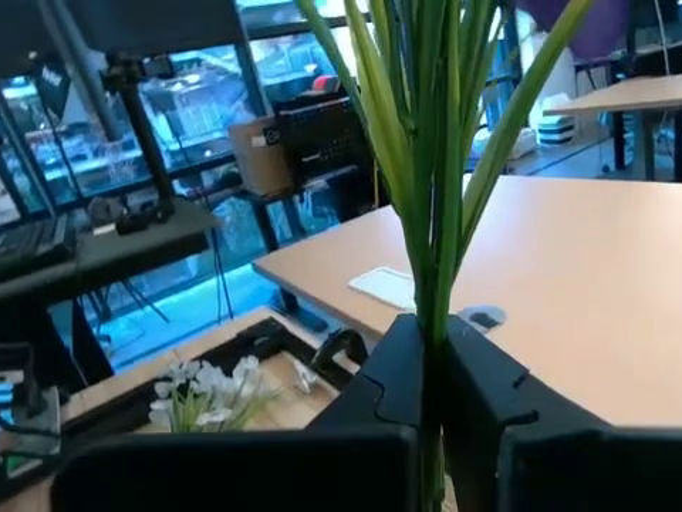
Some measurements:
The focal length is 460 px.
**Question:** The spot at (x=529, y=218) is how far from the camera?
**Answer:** Around 95.0 centimeters

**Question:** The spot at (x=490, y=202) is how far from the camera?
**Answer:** Around 113.0 centimeters

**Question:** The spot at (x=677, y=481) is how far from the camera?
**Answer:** Around 3.3 centimeters

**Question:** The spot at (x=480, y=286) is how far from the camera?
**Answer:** Around 72.0 centimeters

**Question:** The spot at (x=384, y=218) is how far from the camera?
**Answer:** Around 122.8 centimeters

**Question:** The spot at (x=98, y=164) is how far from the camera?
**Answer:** Around 316.5 centimeters

